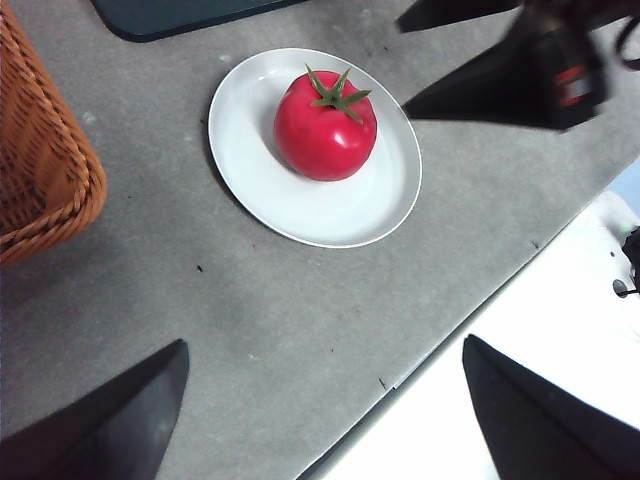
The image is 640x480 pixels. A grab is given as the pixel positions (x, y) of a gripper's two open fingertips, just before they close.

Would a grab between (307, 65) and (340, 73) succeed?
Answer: No

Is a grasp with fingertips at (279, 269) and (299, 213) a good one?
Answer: Yes

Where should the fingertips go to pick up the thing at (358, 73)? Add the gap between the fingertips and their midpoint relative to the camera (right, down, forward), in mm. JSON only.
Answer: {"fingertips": [[350, 106], [376, 77]], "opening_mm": 51, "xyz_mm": [35, -142, 434]}

